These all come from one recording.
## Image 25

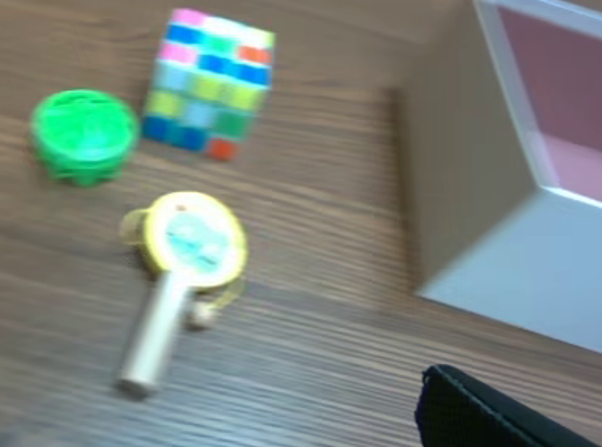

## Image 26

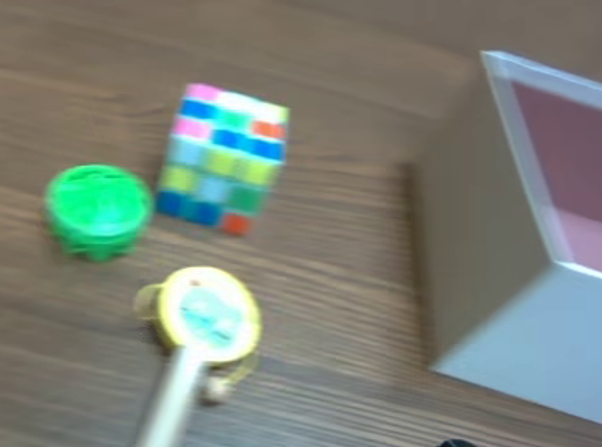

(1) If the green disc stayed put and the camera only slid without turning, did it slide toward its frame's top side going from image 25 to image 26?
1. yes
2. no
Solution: 1. yes
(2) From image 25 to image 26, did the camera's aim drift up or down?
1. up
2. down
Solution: 1. up
